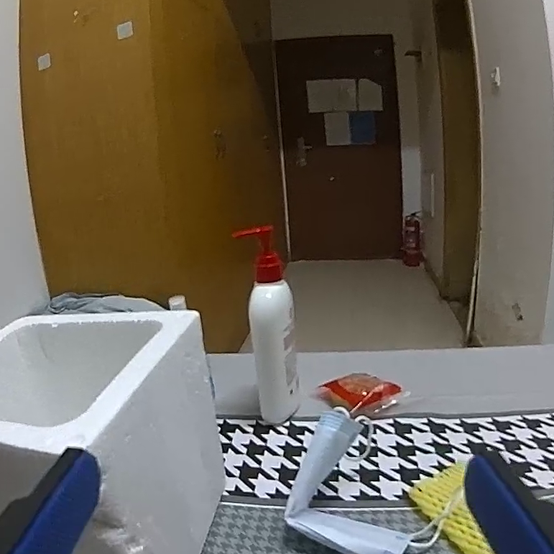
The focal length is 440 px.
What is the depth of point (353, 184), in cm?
370.7
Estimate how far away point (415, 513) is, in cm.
31.9
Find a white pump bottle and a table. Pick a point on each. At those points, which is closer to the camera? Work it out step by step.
White pump bottle: pixel (273, 353), depth ≈ 42.4 cm
Table: pixel (496, 368), depth ≈ 51.2 cm
Comparison: 42.4 < 51.2
Closer: white pump bottle
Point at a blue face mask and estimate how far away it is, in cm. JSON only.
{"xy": [352, 537], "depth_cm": 27.7}
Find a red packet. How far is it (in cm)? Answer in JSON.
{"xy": [359, 391], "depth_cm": 45.8}
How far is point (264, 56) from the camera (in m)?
2.97
